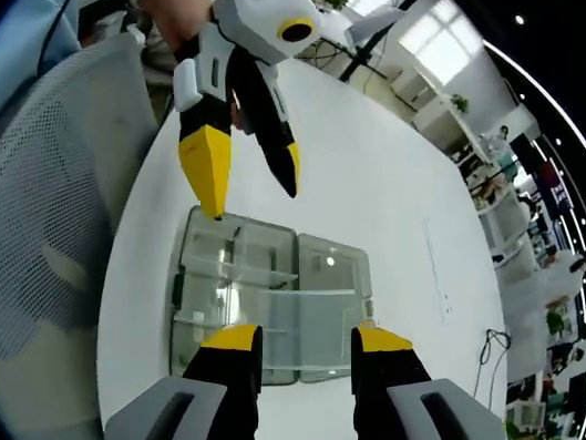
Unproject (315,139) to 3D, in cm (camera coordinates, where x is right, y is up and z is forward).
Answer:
(4.2, 15.9, 44.1)

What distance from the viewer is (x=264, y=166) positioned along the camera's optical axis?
0.34 meters

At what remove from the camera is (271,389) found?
0.20 m

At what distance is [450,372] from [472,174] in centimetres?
409.1

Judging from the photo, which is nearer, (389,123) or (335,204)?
(335,204)

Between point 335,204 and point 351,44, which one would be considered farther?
point 351,44

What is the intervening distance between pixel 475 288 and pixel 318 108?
0.70 metres

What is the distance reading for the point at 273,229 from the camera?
0.25m

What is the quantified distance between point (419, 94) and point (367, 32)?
4.22 m

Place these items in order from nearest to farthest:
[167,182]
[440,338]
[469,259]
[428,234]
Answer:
[167,182], [440,338], [428,234], [469,259]

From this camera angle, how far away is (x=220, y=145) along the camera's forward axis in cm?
11.8

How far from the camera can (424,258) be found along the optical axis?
1.467ft

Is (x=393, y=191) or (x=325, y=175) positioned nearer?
(x=325, y=175)

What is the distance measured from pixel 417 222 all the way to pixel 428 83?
431.9 centimetres

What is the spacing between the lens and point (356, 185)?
1.418 ft

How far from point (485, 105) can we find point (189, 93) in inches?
252.44

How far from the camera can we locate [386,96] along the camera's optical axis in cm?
339.9

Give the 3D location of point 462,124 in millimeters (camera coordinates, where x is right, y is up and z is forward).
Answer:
(2587, 1499, 2702)

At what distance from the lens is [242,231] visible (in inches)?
9.80

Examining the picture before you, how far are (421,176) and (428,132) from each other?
339.3 cm

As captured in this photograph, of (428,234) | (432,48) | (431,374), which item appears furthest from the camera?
(432,48)

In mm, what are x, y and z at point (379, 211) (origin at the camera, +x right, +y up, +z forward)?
(167, 18, 434)

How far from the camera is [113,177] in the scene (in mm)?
227
